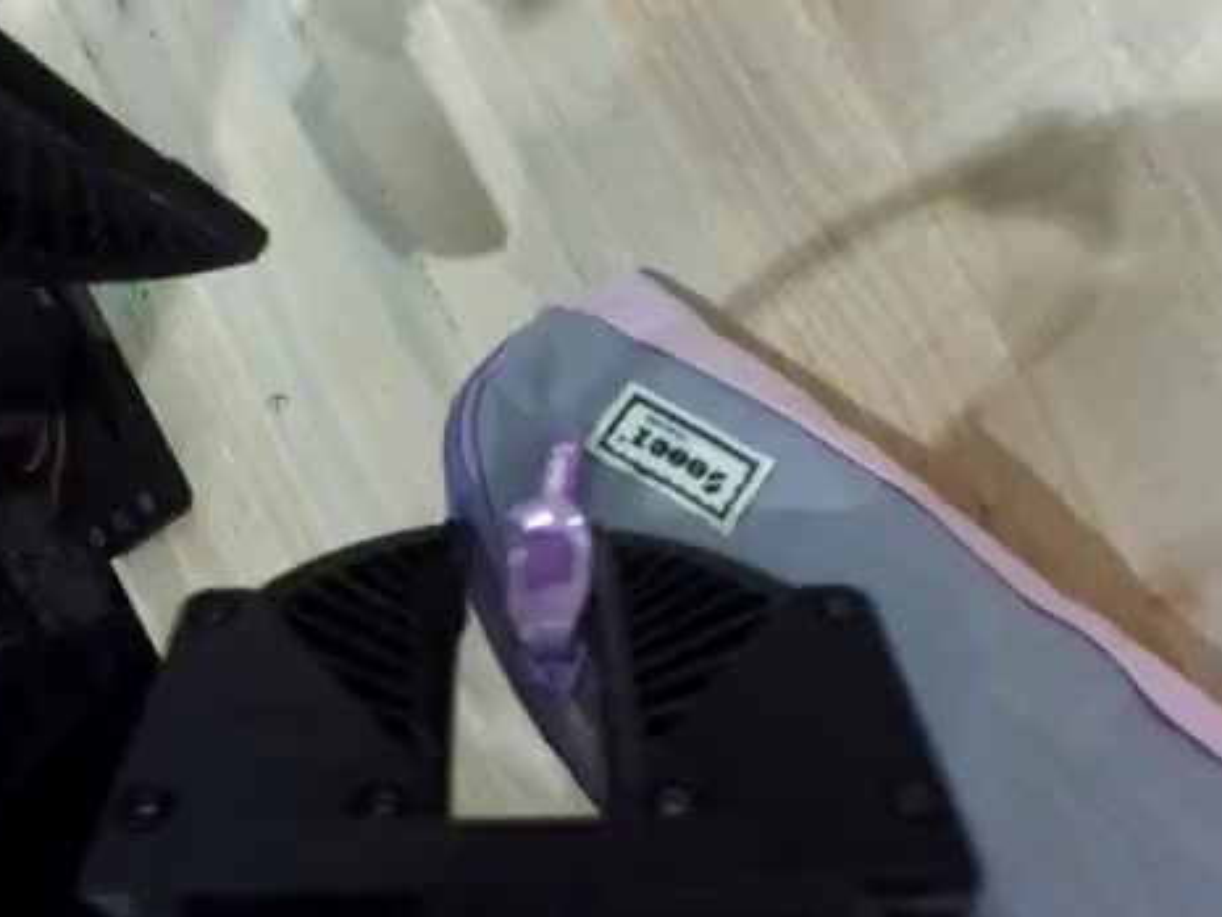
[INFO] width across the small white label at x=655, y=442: 1.9cm
